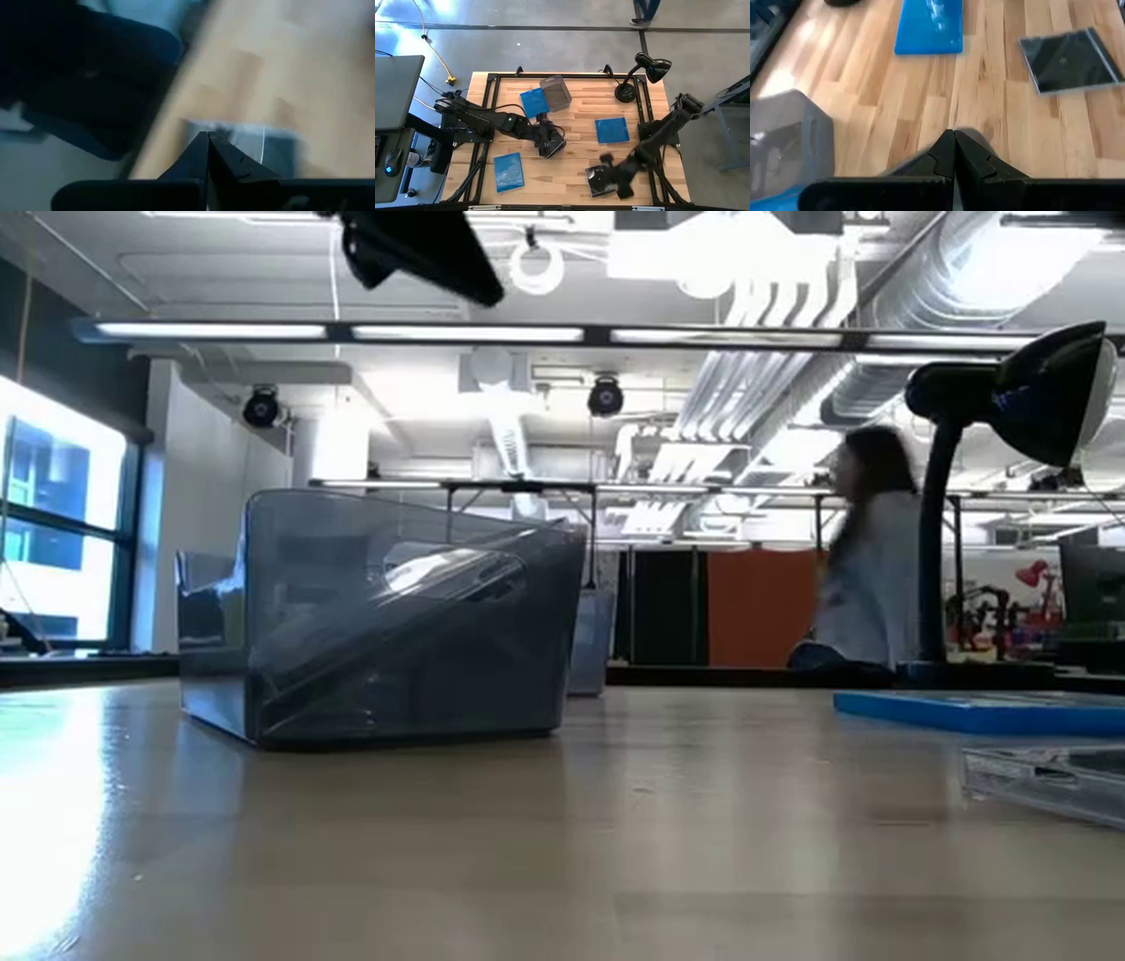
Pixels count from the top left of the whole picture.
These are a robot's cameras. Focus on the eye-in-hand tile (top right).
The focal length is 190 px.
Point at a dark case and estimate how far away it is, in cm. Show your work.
Position in the image: (1069, 60)
Edge pixels: (1028, 68), (1110, 55)
Span in the image = sqrt((1110 - 1028)^2 + (68 - 55)^2) = 83 px
True span ≈ 15.1 cm
Depth = focal length * true span / span in the image = 190 * 15.1 / 83 = 34.6 cm
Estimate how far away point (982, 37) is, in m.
0.385
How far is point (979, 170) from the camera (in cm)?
6.4
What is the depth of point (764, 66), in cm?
40.2
